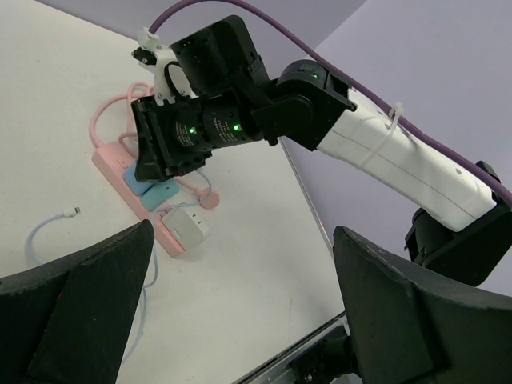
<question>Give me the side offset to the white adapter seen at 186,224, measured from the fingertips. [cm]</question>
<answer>Probably 9.6 cm to the left.</answer>
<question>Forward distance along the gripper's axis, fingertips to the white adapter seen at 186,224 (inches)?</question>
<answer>6.7 in in the pointing direction.</answer>
